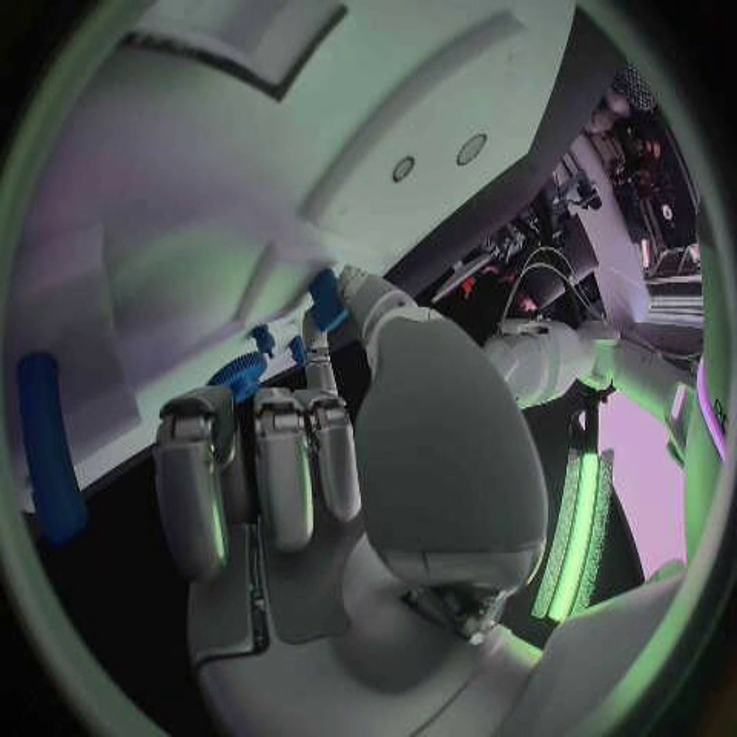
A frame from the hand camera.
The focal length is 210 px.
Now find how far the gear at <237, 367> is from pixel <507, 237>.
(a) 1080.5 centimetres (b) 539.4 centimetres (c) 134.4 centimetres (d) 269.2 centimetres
c
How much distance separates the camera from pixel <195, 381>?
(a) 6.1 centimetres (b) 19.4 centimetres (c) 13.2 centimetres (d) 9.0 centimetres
c
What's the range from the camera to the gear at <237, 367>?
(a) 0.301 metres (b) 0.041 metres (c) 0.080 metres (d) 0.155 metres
d
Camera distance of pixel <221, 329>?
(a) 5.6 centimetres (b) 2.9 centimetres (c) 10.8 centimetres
c
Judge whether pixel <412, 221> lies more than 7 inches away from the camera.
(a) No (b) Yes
a
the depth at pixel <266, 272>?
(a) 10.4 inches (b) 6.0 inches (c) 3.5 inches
c
